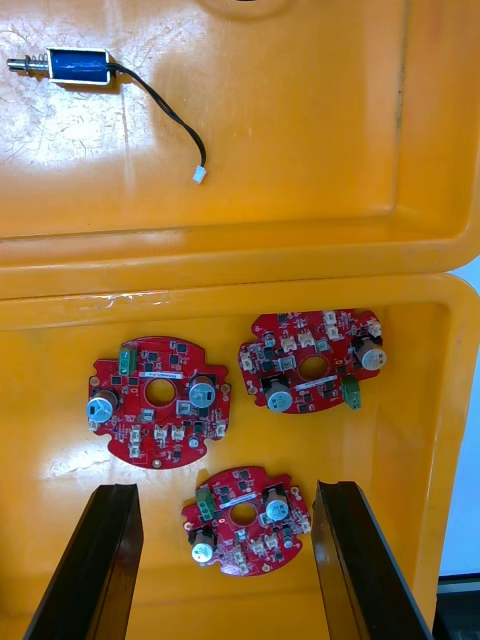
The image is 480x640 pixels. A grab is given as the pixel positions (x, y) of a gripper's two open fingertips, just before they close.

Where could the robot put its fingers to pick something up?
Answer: [[108, 455], [132, 338]]

